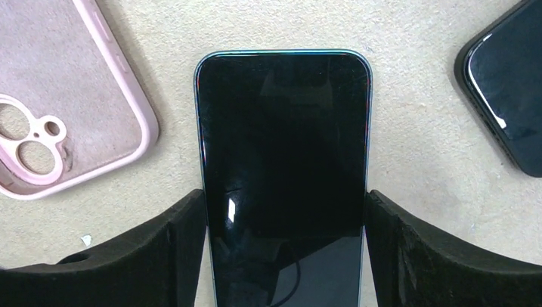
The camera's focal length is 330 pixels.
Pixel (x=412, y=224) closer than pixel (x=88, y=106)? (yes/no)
yes
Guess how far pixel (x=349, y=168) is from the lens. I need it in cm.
13.9
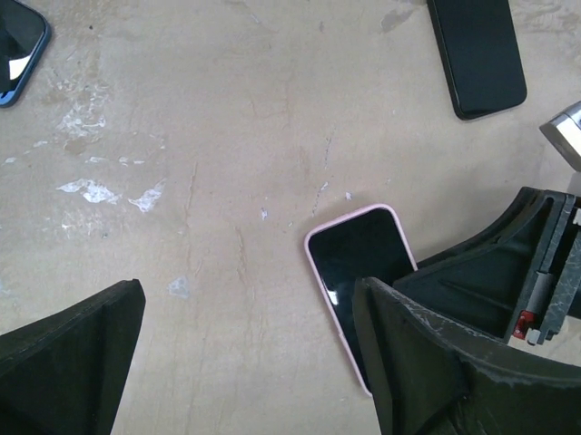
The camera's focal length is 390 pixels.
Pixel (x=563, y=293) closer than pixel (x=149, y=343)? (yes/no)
yes
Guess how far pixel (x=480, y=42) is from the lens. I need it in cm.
34.3
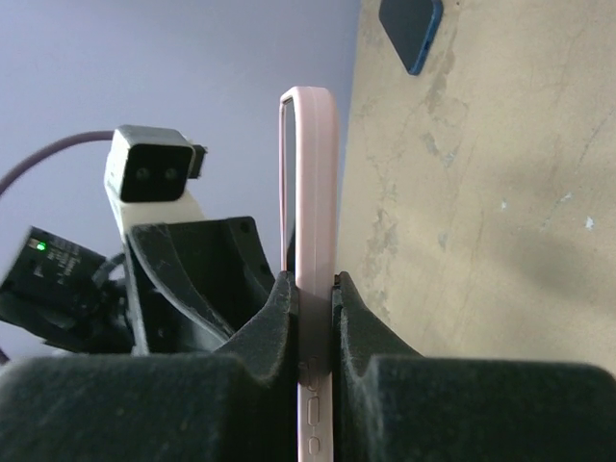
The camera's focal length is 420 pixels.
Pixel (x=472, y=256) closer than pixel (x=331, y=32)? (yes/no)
yes
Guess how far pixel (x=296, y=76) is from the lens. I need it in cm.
65.2
